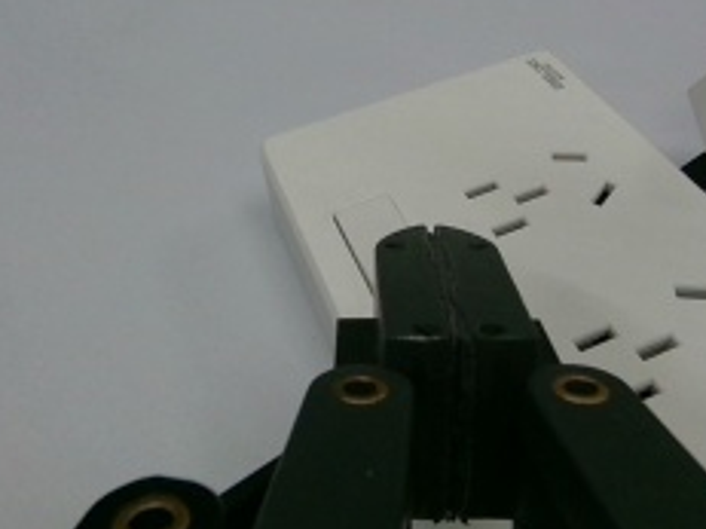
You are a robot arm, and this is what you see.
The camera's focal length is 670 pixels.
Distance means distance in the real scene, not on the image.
The segment joining point (676, 151) and point (304, 383) has a length of 12 cm.
The photo places point (249, 362) at a depth of 16 cm.
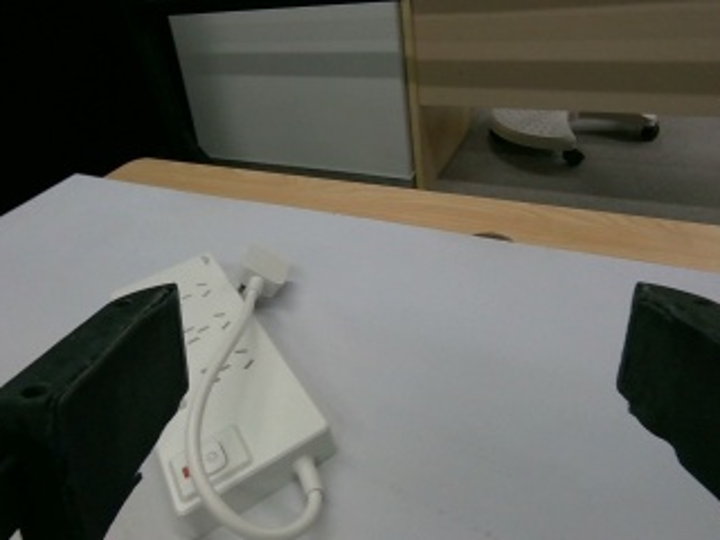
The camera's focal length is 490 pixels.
The segment joining point (77, 347) and point (673, 120) has a length of 223 cm.
The photo places point (678, 124) at a depth of 181 cm.
